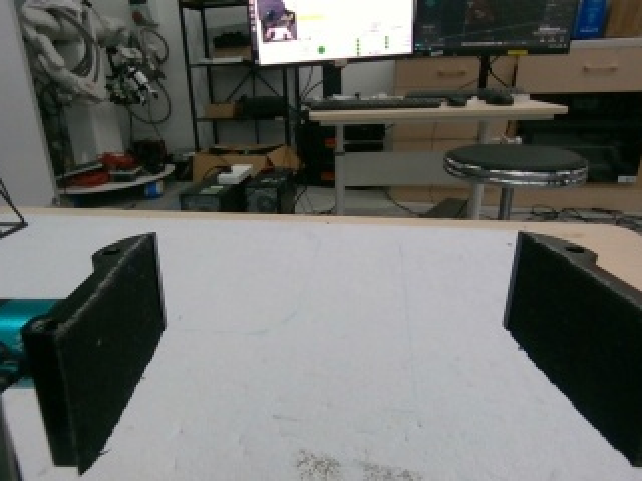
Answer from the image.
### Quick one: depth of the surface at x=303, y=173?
about 296.3 cm

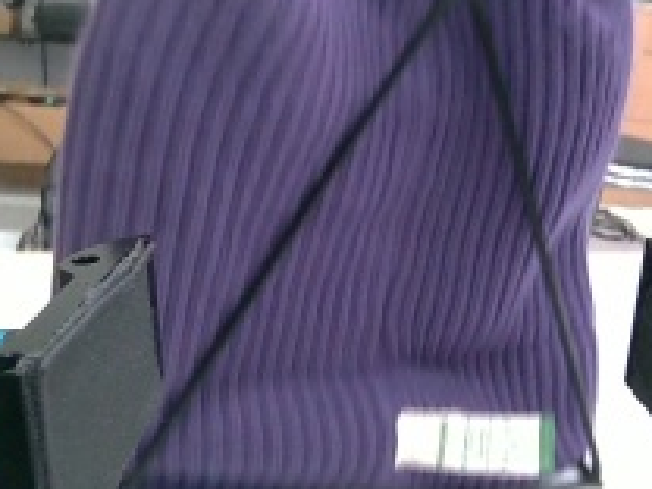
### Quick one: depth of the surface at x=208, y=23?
about 16.0 cm

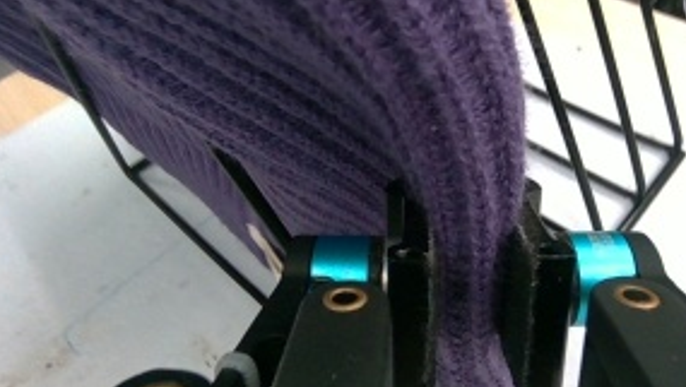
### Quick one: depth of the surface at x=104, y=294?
about 21.9 cm

